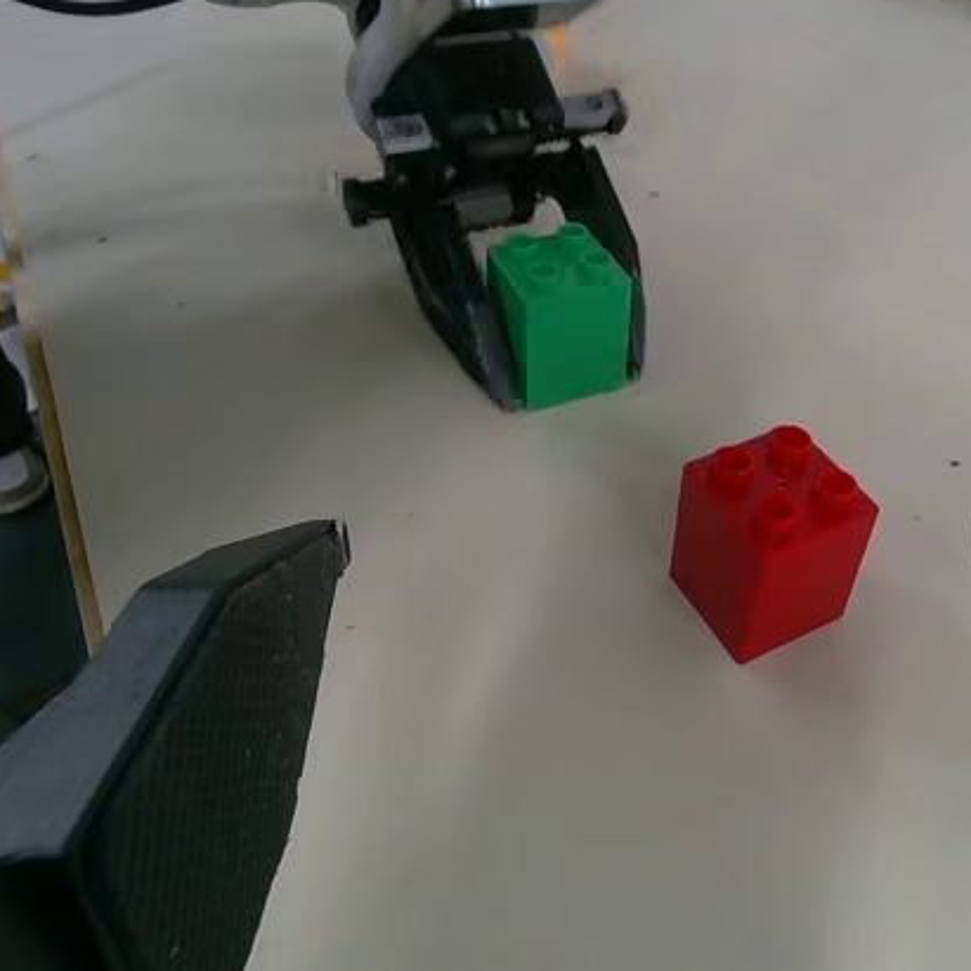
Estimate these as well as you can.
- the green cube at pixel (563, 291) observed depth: 24 cm.
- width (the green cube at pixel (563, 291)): 3 cm.
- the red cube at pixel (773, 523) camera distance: 18 cm.
